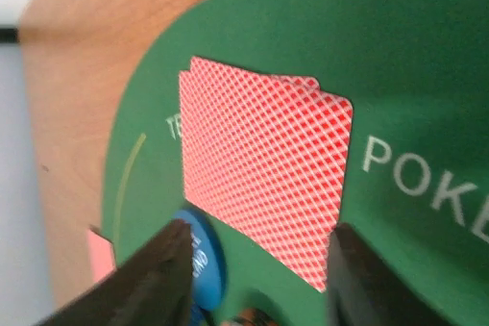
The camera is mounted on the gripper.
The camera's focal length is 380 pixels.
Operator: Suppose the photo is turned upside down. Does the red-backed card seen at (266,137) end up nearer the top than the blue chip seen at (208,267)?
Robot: no
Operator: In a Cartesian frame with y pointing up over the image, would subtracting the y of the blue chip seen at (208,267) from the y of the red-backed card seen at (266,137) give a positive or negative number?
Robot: positive
